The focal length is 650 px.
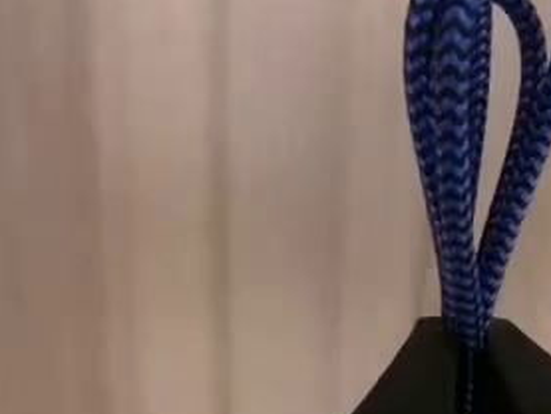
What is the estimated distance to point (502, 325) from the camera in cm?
9.7

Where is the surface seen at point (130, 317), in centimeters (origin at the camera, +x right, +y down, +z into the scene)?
(-2.9, 2.3, 14.0)

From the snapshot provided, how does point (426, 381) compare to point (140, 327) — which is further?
point (140, 327)

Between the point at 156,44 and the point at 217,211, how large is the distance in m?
0.034

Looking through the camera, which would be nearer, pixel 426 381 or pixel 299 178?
pixel 426 381

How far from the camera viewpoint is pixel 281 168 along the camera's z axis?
13.0cm

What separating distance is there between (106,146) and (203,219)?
0.076 ft

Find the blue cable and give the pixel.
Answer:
(484, 130)

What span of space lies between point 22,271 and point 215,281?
38 mm

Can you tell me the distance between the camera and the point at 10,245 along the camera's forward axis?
0.140 m

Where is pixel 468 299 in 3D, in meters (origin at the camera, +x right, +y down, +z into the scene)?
(0.028, 0.014, 0.090)

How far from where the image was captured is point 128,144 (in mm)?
133

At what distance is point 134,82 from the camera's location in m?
0.131

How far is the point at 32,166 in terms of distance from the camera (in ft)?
0.448

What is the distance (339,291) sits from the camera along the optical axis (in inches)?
5.26

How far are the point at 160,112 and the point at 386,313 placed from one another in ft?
0.198

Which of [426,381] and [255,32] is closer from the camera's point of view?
[426,381]

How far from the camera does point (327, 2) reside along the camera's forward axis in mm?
123
